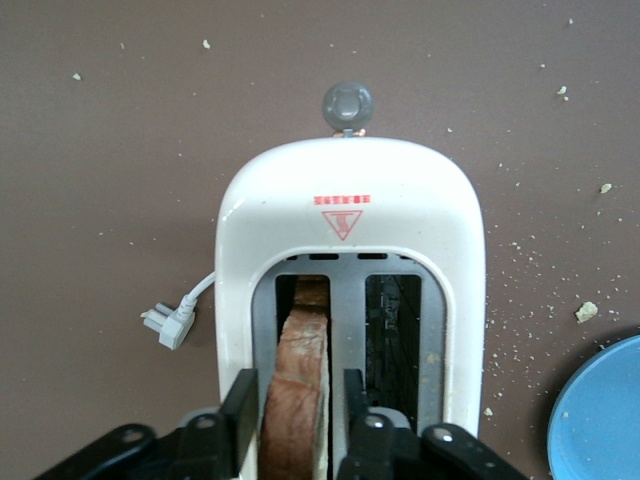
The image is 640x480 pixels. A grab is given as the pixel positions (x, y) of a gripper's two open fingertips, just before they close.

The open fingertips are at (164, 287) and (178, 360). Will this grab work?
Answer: Yes

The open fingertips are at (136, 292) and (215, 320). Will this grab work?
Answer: Yes

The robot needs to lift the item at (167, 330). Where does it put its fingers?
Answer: [[151, 279], [206, 353]]

